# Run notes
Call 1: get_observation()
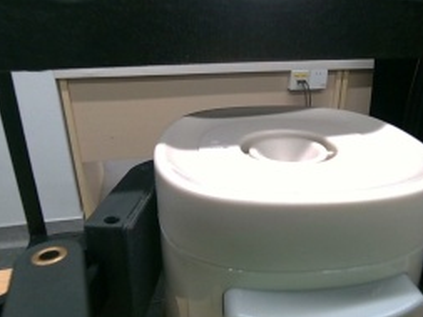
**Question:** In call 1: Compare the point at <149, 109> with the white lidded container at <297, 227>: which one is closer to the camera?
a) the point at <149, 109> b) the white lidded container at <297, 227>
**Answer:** b) the white lidded container at <297, 227>

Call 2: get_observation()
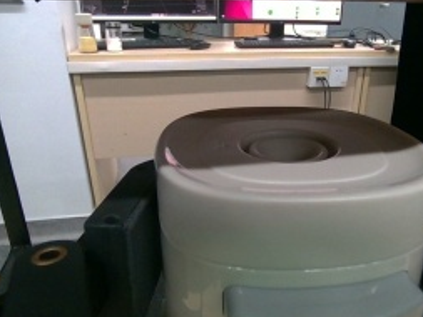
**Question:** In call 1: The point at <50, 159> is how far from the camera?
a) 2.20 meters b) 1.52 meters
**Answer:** b) 1.52 meters

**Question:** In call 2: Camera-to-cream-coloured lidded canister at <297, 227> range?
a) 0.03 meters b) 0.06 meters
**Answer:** b) 0.06 meters

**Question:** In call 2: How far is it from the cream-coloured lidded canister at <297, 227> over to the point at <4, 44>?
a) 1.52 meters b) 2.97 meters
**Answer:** a) 1.52 meters

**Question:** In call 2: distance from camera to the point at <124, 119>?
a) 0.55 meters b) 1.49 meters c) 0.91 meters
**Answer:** b) 1.49 meters

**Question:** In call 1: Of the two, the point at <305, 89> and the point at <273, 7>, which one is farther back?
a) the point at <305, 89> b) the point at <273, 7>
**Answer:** a) the point at <305, 89>

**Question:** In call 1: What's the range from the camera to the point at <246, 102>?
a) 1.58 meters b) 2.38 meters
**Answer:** a) 1.58 meters

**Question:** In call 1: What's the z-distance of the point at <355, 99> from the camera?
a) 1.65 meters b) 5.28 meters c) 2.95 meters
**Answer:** a) 1.65 meters

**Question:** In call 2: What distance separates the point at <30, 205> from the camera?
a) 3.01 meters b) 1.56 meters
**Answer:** b) 1.56 meters

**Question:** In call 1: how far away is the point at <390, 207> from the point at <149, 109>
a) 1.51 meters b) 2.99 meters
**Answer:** a) 1.51 meters

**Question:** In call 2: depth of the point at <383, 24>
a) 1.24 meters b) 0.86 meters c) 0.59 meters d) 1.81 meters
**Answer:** d) 1.81 meters

